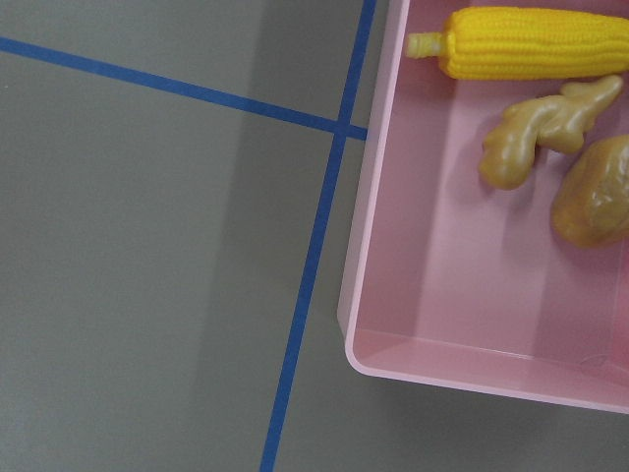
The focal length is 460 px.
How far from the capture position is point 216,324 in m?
0.335

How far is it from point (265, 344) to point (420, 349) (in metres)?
0.112

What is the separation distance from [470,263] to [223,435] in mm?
225

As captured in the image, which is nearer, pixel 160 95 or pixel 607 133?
pixel 160 95

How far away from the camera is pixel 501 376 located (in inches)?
11.36

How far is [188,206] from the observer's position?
336 millimetres

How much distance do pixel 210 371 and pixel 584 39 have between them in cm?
36.1

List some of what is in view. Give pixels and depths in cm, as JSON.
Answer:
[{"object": "rounded brown potato", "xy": [595, 192], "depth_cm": 32.2}]

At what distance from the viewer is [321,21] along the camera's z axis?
35.3 cm

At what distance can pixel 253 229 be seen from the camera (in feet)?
1.118

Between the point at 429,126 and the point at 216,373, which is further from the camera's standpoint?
the point at 429,126

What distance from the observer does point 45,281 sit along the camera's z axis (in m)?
0.324

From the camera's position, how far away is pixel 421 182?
1.161ft

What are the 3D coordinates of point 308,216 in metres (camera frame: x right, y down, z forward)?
(-0.005, -0.017, 0.345)

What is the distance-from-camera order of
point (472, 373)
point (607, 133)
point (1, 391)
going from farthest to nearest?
point (607, 133)
point (1, 391)
point (472, 373)

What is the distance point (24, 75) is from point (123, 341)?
205mm

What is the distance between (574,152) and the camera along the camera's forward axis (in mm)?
370

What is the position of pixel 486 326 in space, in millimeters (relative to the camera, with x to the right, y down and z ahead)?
(132, 68, 354)
